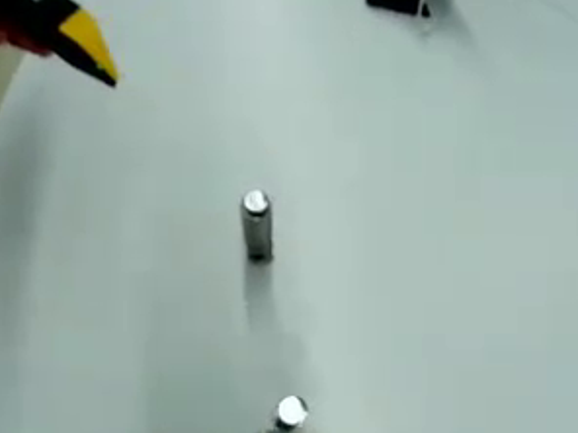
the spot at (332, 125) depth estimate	29.9 centimeters
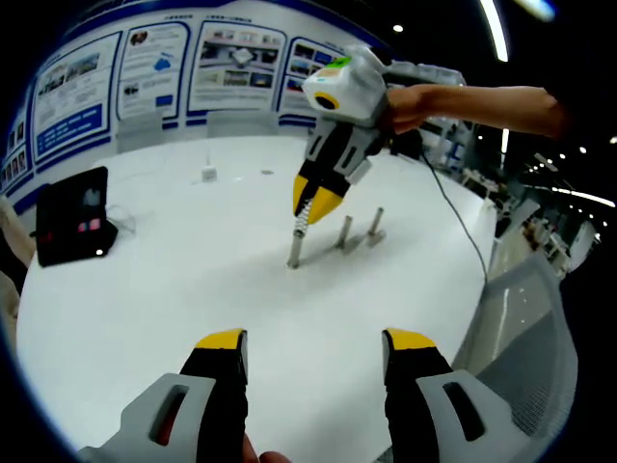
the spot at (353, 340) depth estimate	20.5 centimeters
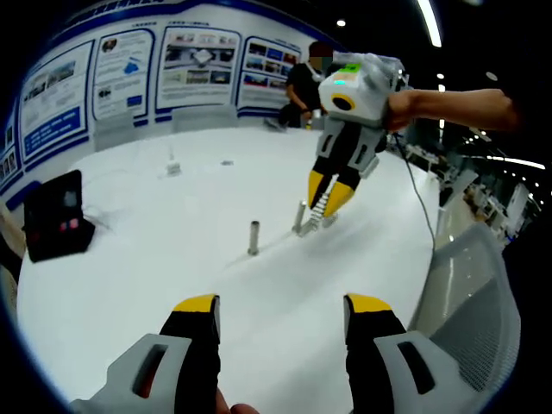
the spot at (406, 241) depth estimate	34.9 centimeters
